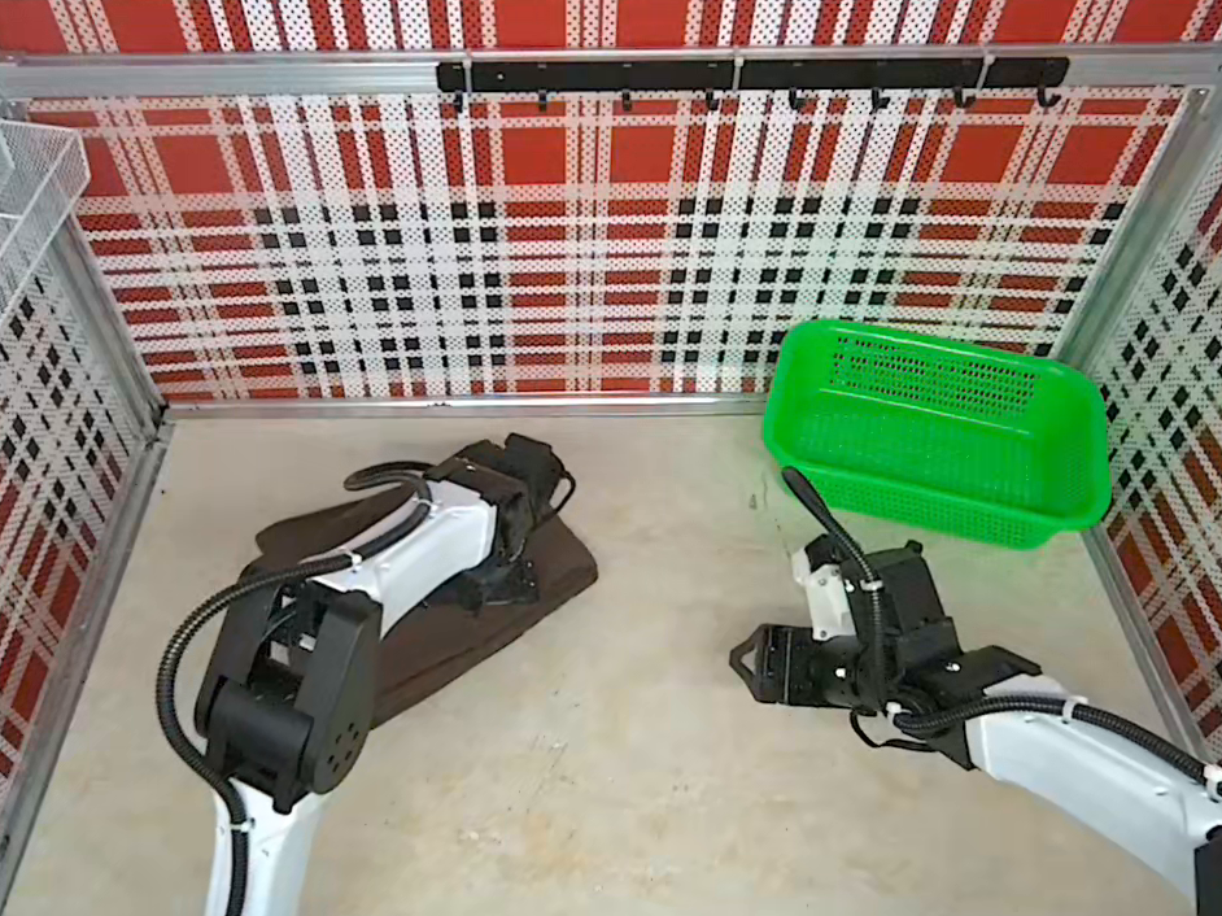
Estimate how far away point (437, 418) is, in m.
1.29
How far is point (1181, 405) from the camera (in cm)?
102.3
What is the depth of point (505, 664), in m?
1.00
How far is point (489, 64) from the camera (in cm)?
90.4
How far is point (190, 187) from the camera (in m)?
1.04
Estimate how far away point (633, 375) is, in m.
1.29
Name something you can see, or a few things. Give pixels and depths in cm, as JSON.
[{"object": "black hook rail", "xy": [624, 77], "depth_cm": 90.8}, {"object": "green plastic basket", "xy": [981, 440], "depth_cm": 119.5}]
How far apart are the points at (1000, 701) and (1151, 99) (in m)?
0.72
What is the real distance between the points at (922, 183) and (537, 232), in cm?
43.2
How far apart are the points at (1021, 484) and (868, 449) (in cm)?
18.2
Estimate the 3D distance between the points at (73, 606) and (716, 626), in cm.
74.5
